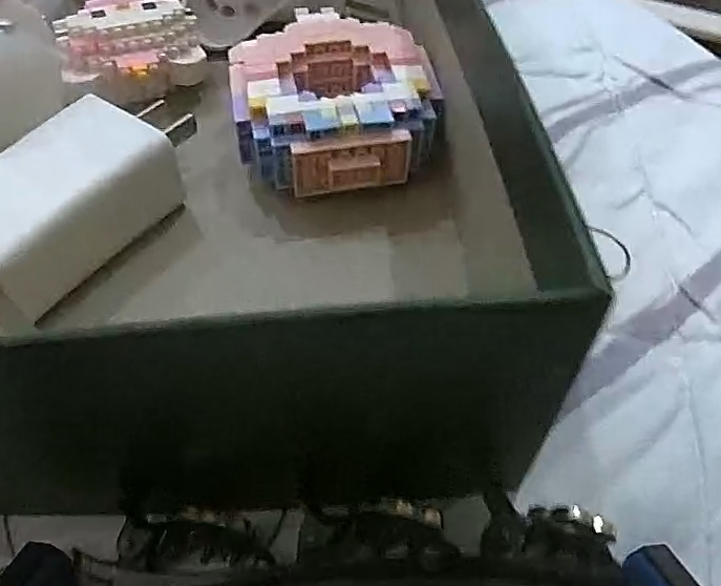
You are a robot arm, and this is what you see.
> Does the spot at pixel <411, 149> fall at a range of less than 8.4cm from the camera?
No
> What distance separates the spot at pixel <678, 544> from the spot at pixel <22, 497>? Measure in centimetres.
Approximately 12.1cm
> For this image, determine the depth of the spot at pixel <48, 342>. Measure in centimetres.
Approximately 6.7cm
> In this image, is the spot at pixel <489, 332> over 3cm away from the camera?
Yes
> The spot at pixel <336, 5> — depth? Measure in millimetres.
Approximately 207mm
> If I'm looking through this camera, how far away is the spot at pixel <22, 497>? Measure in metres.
Approximately 0.100m
